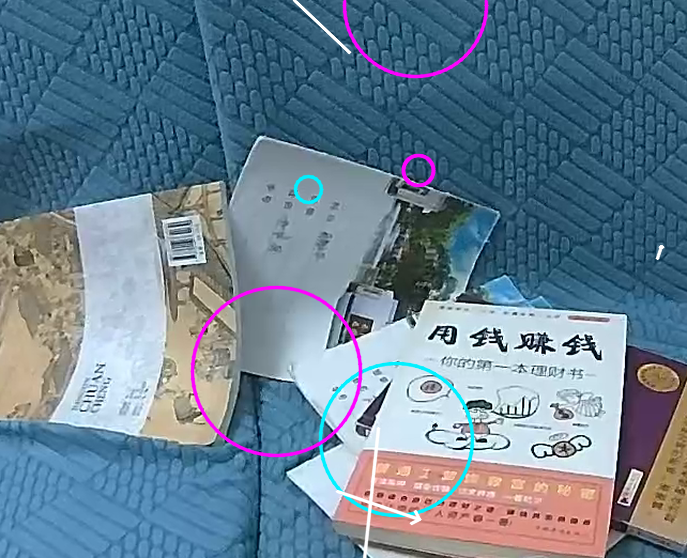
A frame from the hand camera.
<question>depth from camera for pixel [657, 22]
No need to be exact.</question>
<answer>50 cm</answer>
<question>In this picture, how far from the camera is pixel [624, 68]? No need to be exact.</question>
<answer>52 cm</answer>
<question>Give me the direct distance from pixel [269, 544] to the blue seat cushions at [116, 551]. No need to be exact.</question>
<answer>9 cm</answer>
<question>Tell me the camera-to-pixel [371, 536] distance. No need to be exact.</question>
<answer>40 cm</answer>
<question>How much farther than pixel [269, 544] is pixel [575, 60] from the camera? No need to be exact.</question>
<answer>10 cm</answer>
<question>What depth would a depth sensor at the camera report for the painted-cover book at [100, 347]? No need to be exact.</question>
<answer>55 cm</answer>
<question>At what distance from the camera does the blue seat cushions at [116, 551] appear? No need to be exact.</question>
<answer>43 cm</answer>
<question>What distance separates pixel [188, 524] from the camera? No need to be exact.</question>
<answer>44 cm</answer>
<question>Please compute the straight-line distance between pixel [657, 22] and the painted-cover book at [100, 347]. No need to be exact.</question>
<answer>46 cm</answer>
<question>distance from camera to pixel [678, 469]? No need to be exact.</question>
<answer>43 cm</answer>
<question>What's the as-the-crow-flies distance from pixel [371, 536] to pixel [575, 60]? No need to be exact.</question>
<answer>34 cm</answer>
